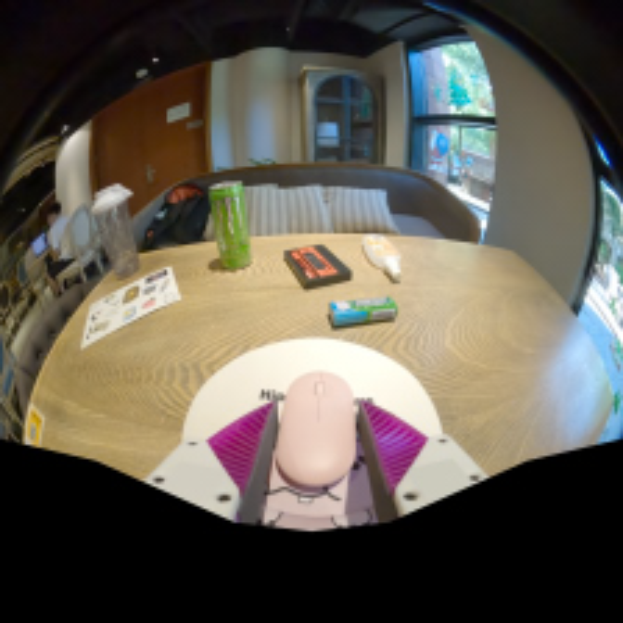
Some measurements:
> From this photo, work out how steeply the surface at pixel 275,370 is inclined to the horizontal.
1°
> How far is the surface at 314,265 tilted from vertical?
89°
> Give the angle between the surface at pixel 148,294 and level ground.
0°
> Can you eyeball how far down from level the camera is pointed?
39°
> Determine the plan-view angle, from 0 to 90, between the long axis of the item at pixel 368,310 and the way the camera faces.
84°
